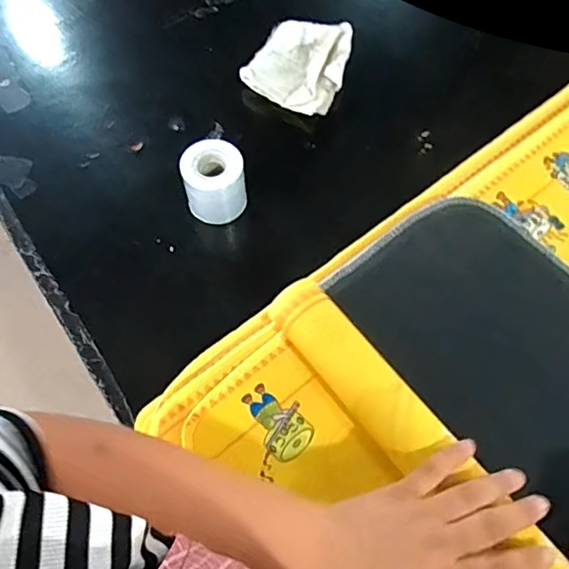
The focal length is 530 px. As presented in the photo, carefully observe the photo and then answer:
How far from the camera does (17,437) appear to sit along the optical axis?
0.297 meters

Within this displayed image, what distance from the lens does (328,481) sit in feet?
1.475

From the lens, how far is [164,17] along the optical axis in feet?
2.518

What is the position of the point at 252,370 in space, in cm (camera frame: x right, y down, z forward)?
(-3.0, 8.0, 49.6)

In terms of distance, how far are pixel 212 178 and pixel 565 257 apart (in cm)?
37.9

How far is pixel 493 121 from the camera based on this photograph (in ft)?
2.188

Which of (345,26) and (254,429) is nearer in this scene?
(254,429)

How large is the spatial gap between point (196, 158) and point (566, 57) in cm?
53.1

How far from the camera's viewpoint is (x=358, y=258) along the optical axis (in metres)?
0.549

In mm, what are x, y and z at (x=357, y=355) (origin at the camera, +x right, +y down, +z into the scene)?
(62, 60, 451)

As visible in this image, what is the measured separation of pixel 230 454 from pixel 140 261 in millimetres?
236

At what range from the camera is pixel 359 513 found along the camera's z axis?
375 mm

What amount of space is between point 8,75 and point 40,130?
0.114 metres

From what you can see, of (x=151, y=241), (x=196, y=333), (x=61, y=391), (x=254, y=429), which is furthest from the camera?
(x=61, y=391)

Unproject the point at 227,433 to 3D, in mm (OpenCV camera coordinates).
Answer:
(-50, 131, 469)

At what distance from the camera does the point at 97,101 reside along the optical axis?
692 mm

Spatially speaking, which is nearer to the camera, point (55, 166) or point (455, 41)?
point (55, 166)

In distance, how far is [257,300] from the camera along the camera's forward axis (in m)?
0.544

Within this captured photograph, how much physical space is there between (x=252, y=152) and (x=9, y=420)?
440mm

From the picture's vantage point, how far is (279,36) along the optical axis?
70.9cm

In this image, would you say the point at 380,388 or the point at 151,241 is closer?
the point at 380,388

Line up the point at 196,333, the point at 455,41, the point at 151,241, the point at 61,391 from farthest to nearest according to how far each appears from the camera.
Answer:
1. the point at 61,391
2. the point at 455,41
3. the point at 151,241
4. the point at 196,333

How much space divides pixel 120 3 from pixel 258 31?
209mm
